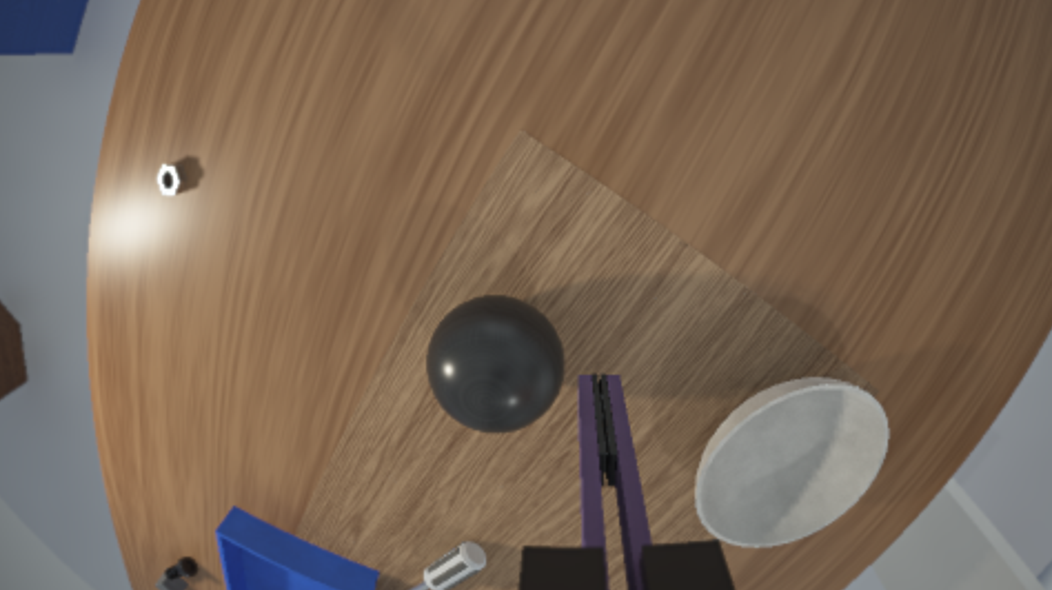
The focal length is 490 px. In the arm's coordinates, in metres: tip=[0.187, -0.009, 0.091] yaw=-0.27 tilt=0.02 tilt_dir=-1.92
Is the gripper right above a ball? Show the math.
Ball: at (496, 364)
Going straight down, the gripper lands at: (585, 271)
Gap right in the image ~ -0.042 m
Gap up in the image ~ -0.022 m
Image right, in the arm's axes = (cos(yaw), sin(yaw)) = (cos(-0.27), sin(-0.27)) = (0.964, -0.267)
Image up, in the arm's axes = (-sin(yaw), cos(yaw)) = (0.267, 0.964)
Move = gap right * image right + gap up * image up = -0.042 * (0.964, -0.267) + (-0.022) * (0.267, 0.964) = (-0.046, -0.010) m
Target = tip + move = (0.187, -0.009) + (-0.046, -0.010) = (0.141, -0.019) m
Length of the move = sqrt((-0.046)**2 + (-0.010)**2) = 0.047 m
Lined up (within 0.02 m)? 0.047 >= 0.02, so no
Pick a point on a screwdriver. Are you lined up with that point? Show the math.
Screwdriver: at (451, 568)
Going straight down, the gripper lands at: (585, 271)
Gap right in the image ~ -0.097 m
Gap up in the image ~ -0.228 m
Image right, in the arm's axes = (cos(yaw), sin(yaw)) = (cos(-0.27), sin(-0.27)) = (0.964, -0.267)
Image up, in the arm's axes = (-sin(yaw), cos(yaw)) = (0.267, 0.964)
Move = gap right * image right + gap up * image up = -0.097 * (0.964, -0.267) + (-0.228) * (0.267, 0.964) = (-0.154, -0.194) m
Target = tip + move = (0.187, -0.009) + (-0.154, -0.194) = (0.033, -0.203) m
Length of the move = sqrt((-0.154)**2 + (-0.194)**2) = 0.248 m
Lined up (within 0.02 m)? 0.248 >= 0.02, so no
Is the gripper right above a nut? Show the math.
Nut: at (169, 182)
Going straight down, the gripper lands at: (585, 271)
Gap right in the image ~ -0.276 m
Gap up in the image ~ 0.061 m
Image right, in the arm's axes = (cos(yaw), sin(yaw)) = (cos(-0.27), sin(-0.27)) = (0.964, -0.267)
Image up, in the arm's axes = (-sin(yaw), cos(yaw)) = (0.267, 0.964)
Move = gap right * image right + gap up * image up = -0.276 * (0.964, -0.267) + 0.061 * (0.267, 0.964) = (-0.250, 0.132) m
Target = tip + move = (0.187, -0.009) + (-0.250, 0.132) = (-0.063, 0.123) m
Length of the move = sqrt((-0.250)**2 + 0.132**2) = 0.283 m
Lined up (within 0.02 m)? 0.283 >= 0.02, so no
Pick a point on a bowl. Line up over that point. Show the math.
Bowl: at (791, 462)
Going straight down, the gripper lands at: (585, 271)
Gap right in the image ~ 0.149 m
Gap up in the image ~ -0.141 m
Image right, in the arm's axes = (cos(yaw), sin(yaw)) = (cos(-0.27), sin(-0.27)) = (0.964, -0.267)
Image up, in the arm's axes = (-sin(yaw), cos(yaw)) = (0.267, 0.964)
Move = gap right * image right + gap up * image up = 0.149 * (0.964, -0.267) + (-0.141) * (0.267, 0.964) = (0.106, -0.176) m
Target = tip + move = (0.187, -0.009) + (0.106, -0.176) = (0.293, -0.185) m
Length of the move = sqrt(0.106**2 + (-0.176)**2) = 0.205 m
Lined up before the move (within 0.02 m)? 0.205 >= 0.02, so no
